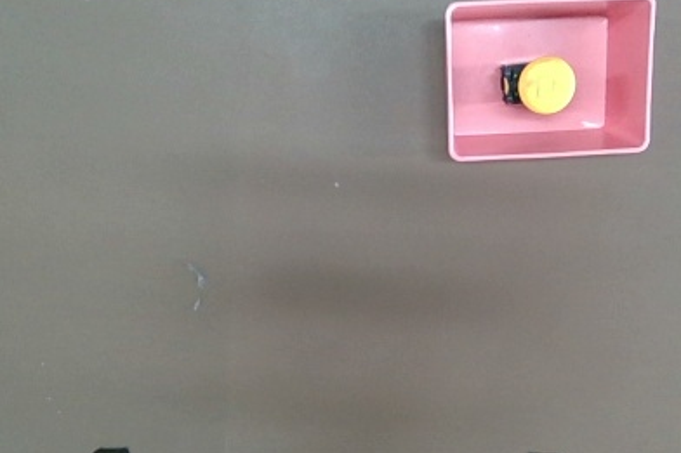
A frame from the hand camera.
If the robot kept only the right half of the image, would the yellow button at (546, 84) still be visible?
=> Yes
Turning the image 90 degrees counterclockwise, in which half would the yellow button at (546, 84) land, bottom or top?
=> Top
